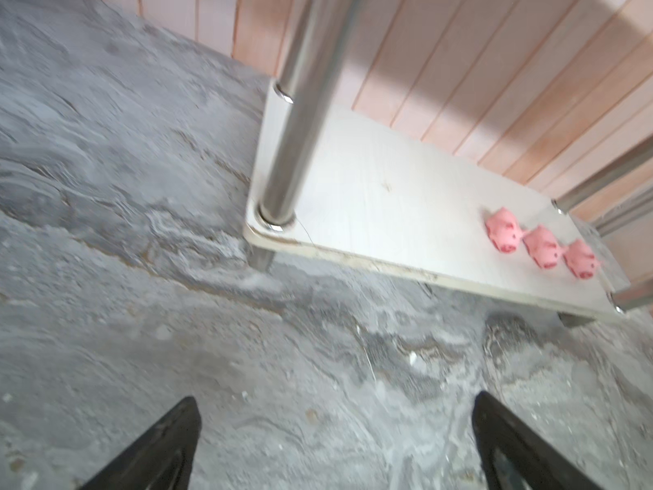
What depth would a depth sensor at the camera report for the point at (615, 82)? 43.7cm
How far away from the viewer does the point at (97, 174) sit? 24.0cm
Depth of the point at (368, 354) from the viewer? 24.6cm
